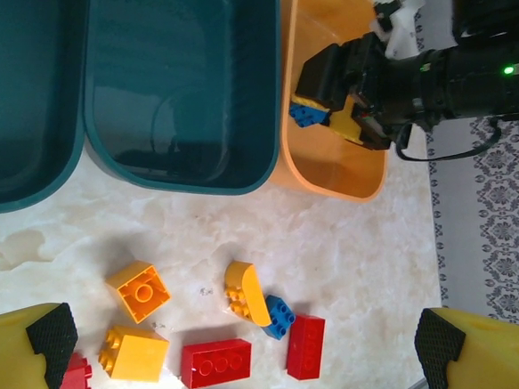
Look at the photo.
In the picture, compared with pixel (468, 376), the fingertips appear higher.
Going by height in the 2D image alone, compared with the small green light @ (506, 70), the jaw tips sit lower.
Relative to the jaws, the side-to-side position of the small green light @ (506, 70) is 176 millimeters right.
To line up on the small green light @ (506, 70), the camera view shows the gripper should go up.
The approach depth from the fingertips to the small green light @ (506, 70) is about 178 millimeters.
